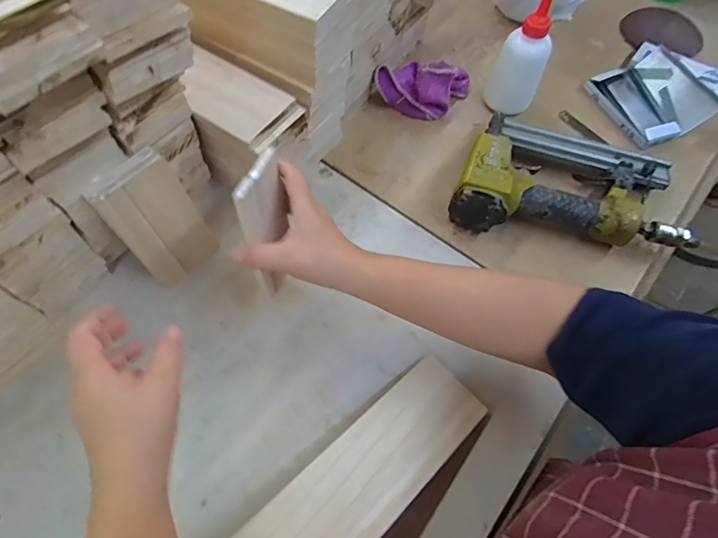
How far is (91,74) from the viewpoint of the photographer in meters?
0.32

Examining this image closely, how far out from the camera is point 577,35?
2.138 feet

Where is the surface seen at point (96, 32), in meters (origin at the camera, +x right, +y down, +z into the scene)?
(-0.178, -0.160, 0.285)

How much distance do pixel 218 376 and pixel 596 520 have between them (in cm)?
32.2

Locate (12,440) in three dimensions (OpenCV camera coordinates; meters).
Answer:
(-0.315, 0.156, 0.377)

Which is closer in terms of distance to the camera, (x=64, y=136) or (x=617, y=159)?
(x=64, y=136)

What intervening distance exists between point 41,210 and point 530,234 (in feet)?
1.60

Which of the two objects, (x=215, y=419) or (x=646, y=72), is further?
(x=646, y=72)

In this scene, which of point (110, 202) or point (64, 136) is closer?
point (64, 136)

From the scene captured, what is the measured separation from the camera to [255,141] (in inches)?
16.43

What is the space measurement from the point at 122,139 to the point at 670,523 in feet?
1.52

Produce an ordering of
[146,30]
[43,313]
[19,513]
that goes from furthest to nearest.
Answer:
[43,313] → [19,513] → [146,30]

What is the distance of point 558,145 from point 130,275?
0.52 m

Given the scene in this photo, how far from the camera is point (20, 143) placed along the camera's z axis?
300 millimetres

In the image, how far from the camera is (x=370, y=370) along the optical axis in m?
0.44

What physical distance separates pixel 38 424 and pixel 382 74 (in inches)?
21.52

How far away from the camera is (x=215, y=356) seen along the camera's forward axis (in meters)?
0.43

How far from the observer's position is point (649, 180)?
1.708 feet

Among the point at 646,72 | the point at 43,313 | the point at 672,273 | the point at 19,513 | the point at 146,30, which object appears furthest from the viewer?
the point at 672,273

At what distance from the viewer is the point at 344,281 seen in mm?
357

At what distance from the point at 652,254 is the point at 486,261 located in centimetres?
18.5

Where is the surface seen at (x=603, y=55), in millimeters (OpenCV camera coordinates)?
(350, -309, 652)

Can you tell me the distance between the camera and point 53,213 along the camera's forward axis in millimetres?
361
